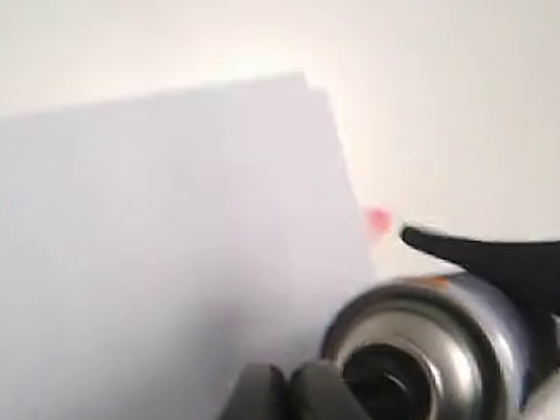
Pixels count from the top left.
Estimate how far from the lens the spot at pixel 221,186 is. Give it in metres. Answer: 0.340
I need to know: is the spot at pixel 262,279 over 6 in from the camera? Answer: yes
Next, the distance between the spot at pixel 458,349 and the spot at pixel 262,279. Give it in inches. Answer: 5.5
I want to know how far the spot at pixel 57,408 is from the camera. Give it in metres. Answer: 0.273
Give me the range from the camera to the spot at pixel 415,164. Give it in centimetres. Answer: 44.1
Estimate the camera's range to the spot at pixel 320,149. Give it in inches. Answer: 15.2
